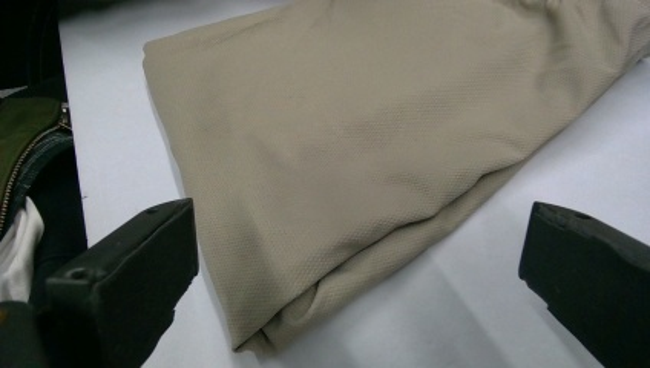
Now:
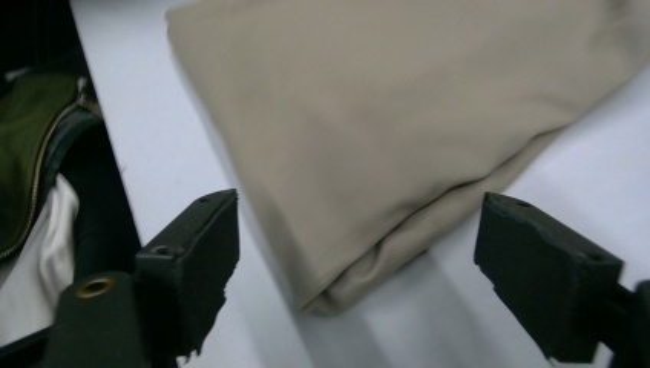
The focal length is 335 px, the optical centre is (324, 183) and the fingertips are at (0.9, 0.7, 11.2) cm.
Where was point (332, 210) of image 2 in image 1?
[274, 248]
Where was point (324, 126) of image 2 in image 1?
[277, 163]
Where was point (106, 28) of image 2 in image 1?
[90, 56]
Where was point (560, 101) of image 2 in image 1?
[508, 141]
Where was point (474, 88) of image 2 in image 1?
[427, 126]
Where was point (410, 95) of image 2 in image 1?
[364, 133]
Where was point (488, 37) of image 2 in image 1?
[443, 76]
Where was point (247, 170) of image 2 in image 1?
[197, 205]
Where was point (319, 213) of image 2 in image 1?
[261, 250]
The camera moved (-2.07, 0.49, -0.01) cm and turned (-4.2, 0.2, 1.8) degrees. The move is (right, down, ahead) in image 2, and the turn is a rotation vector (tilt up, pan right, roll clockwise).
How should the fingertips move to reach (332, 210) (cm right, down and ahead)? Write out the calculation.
In image 1: (274, 248)
Lens distortion: small
With the camera's turn undone = (274, 248) rotated by (4.2, -0.2, -1.8) degrees = (275, 224)
Disparity in x = 275 - 332 = -57 px
Pixels from centre = 275 - 324 = -49 px
Depth = (focal length * move right - pixels from centre * move ahead) / disparity = (335 * (-2.07) - (-49) * (-0.01)) / (-57) = (-693.45 - 0.49) / (-57) = -693.94 / (-57) = 12.2 cm
Right of the camera = (x - centre x) * depth / focal length = (332 - 324) * 12.2 / 335 = 0.3 cm
Down from the camera = (y - centre y) * depth / focal length = (210 - 183) * 12.2 / 335 = 1.0 cm
Offset = (right, down, depth) - fingertips = (0.3, 1.0, 12.2) - (0.9, 0.7, 11.2) = (-0.6, 0.3, 1.0) cm
Would closing now pinch that exact spot? maybe
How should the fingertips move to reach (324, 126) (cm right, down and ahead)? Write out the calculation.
In image 1: (277, 163)
Lens distortion: small
With the camera's turn undone = (277, 163) rotated by (4.2, -0.2, -1.8) degrees = (274, 140)
Disparity in x = 274 - 324 = -50 px
Pixels from centre = 274 - 324 = -50 px
Depth = (focal length * move right - pixels from centre * move ahead) / disparity = (335 * (-2.07) - (-50) * (-0.01)) / (-50) = (-693.45 - 0.5) / (-50) = -693.95 / (-50) = 13.9 cm
Right of the camera = (x - centre x) * depth / focal length = (324 - 324) * 13.9 / 335 = 0.0 cm
Down from the camera = (y - centre y) * depth / focal length = (126 - 183) * 13.9 / 335 = -2.4 cm
Offset = (right, down, depth) - fingertips = (0.0, -2.4, 13.9) - (0.9, 0.7, 11.2) = (-0.9, -3.1, 2.7) cm
Would closing now pinch that exact spot? no
